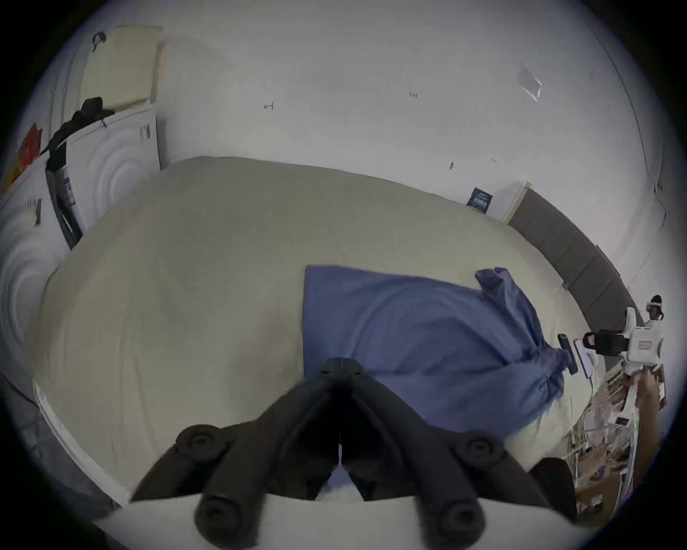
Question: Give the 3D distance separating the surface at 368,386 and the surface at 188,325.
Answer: ~295 mm

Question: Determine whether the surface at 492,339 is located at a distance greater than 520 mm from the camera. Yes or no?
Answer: No

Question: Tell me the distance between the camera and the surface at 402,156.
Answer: ~904 mm

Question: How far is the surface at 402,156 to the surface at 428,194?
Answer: ~237 mm

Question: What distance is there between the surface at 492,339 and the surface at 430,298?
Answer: ~162 mm

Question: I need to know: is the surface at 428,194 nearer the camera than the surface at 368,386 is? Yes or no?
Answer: No

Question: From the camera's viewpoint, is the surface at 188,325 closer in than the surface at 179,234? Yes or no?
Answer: Yes

